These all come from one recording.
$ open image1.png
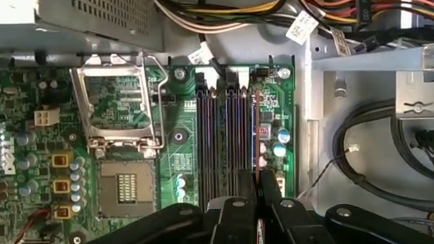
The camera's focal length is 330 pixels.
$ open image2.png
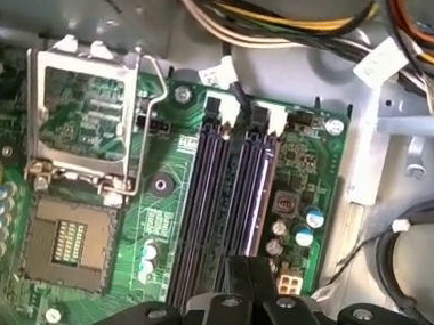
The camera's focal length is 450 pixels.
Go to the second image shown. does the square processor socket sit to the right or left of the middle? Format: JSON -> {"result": "left"}
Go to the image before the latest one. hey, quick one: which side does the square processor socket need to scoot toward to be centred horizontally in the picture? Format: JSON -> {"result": "right"}
